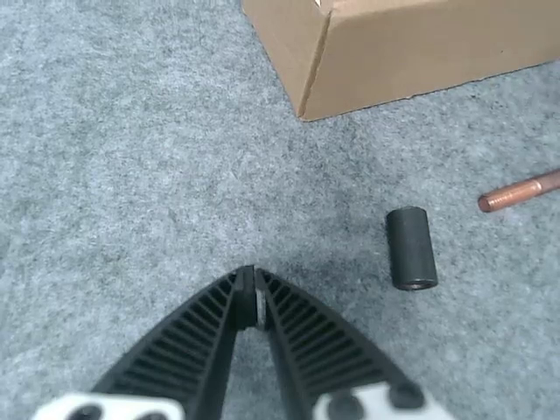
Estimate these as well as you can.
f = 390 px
[request] The sleeve seen at [411, 248] — depth? [cm]
[reply] 17.1 centimetres
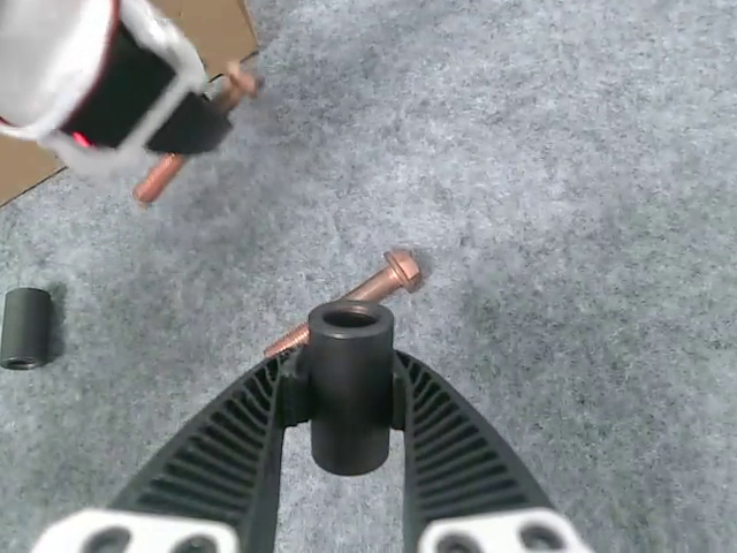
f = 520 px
[request] The upright black sleeve seen at [348, 347] — depth? [cm]
[reply] 10.1 centimetres
